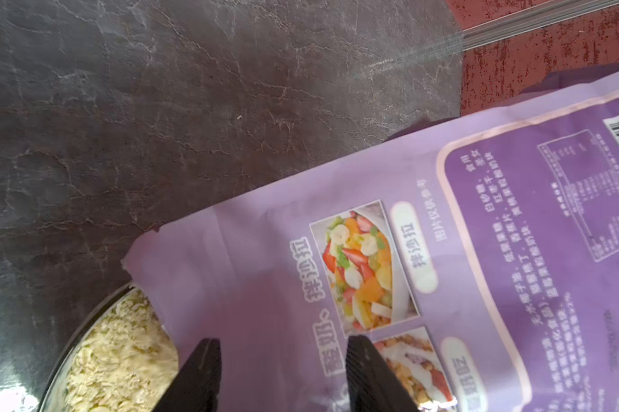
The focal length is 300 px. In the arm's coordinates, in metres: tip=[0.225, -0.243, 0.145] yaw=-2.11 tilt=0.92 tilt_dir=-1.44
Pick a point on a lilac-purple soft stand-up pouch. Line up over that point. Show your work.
Lilac-purple soft stand-up pouch: pixel (473, 243)
Going straight down, the gripper lands at: (256, 337)
Error right in the picture: about 0.050 m
Error up in the picture: about 0.031 m
Picture right, in the arm's axes = (cos(yaw), sin(yaw)) = (cos(-2.11), sin(-2.11)) = (-0.513, -0.858)
Picture up, in the arm's axes = (-sin(yaw), cos(yaw)) = (0.858, -0.513)
Move = error right * picture right + error up * picture up = 0.050 * (-0.513, -0.858) + 0.031 * (0.858, -0.513) = (0.001, -0.059) m
Goal = tip + move = (0.225, -0.243) + (0.001, -0.059) = (0.226, -0.302) m
Distance to move = sqrt(0.001^2 + (-0.059)^2) = 0.059 m
Lined up already (within 0.02 m)? 0.059 >= 0.02, so no
